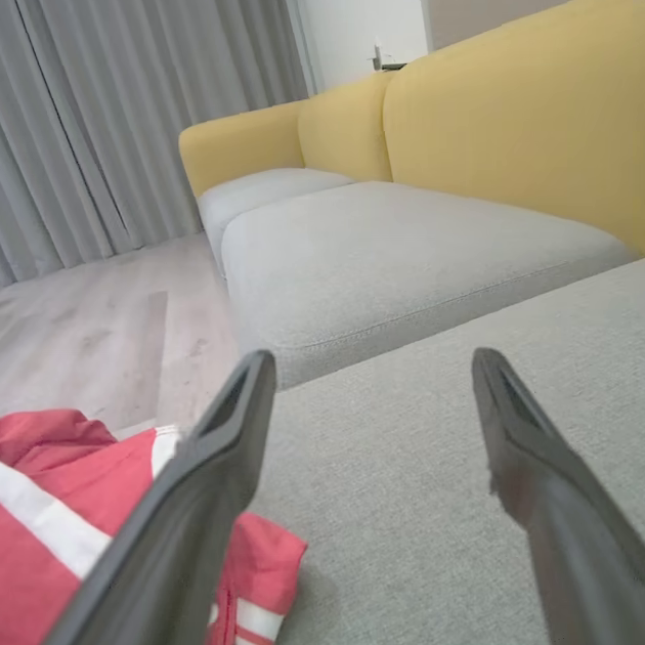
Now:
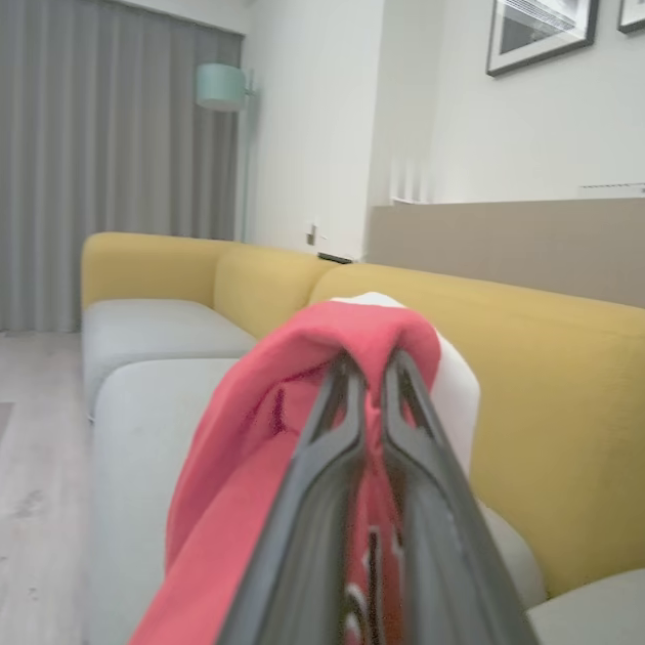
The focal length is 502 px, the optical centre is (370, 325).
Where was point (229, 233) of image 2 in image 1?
[303, 93]
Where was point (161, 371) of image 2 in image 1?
[263, 209]
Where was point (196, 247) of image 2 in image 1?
[275, 114]
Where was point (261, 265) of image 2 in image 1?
[334, 103]
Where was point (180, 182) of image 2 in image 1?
[243, 57]
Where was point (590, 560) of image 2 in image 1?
out of view
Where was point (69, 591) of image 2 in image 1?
hidden
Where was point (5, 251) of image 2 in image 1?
[120, 174]
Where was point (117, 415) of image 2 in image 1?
[233, 245]
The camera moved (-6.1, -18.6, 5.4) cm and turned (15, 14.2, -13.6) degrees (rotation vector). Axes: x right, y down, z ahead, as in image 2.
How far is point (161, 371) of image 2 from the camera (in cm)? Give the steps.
Same point in image 1: (263, 209)
Lens distortion: small
Corrected for the turn = (263, 209) rotated by (-15, -14.2, 13.6) degrees = (147, 300)
Shift in y = 300 − 371 = -71 px
Pixels from centre = 300 − 325 = -25 px
Depth = (focal length × move down − pixels from centre × move ahead) / shift = (502 × (-18.6) − (-25) × 5.4) / (-71) = (-9337.2 − (-135)) / (-71) = -9202.2 / (-71) = 129.6 cm
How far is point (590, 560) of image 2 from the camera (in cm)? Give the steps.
Same point in image 1: out of view, so can't triangulate
Depth by eye ≈ 74.4 cm
